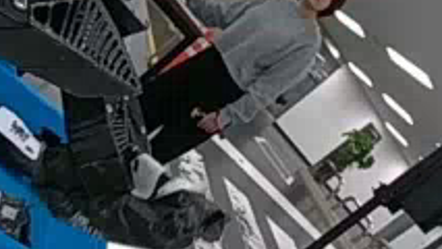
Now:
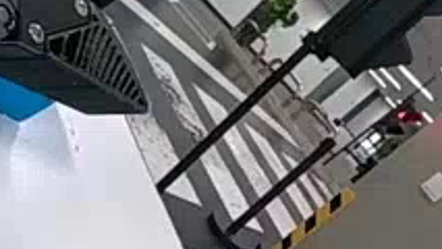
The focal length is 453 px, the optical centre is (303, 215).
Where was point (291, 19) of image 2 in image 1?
[367, 162]
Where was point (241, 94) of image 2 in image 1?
[312, 228]
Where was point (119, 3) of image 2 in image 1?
[211, 142]
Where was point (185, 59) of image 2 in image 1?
[263, 192]
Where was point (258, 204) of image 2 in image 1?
out of view
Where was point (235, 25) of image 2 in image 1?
[314, 164]
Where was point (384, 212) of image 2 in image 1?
out of view
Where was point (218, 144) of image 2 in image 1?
out of view
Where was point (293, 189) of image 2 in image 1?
out of view
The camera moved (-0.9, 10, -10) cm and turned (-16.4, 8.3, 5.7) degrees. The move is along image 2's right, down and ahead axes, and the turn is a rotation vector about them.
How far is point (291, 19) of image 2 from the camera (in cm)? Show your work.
Same point in image 1: (367, 162)
Lens distortion: small
Corrected for the turn = (367, 162) rotated by (16.4, -8.3, -5.7) degrees = (290, 20)
Shift in x = 290 - 291 = -1 px, too small to triangulate
Depth by eye ≈ 924.2 cm
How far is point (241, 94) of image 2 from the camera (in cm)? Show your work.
Same point in image 1: (312, 228)
Lens distortion: small
Corrected for the turn = (312, 228) rotated by (16.4, -8.3, -5.7) degrees = (240, 98)
Shift in y = 98 - 94 = 4 px, too small to triangulate
Depth by eye ≈ 687.6 cm
